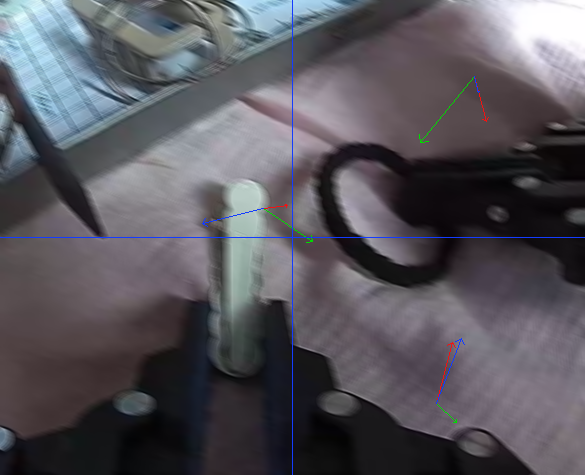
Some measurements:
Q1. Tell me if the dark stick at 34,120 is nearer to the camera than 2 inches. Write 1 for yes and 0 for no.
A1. 0

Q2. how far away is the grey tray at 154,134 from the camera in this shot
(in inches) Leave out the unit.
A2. 5.4

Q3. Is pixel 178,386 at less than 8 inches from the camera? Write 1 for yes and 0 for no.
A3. 1

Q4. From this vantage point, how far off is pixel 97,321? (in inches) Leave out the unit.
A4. 4.6

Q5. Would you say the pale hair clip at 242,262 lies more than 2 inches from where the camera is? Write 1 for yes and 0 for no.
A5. 1

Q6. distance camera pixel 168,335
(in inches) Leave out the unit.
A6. 4.6

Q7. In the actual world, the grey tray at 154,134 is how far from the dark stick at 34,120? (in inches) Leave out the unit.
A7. 1.7

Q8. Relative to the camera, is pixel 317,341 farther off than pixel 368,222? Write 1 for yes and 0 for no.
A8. 0

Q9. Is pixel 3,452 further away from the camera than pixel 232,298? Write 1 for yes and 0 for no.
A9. 0

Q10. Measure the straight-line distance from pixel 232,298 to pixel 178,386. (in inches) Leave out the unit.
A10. 1.5

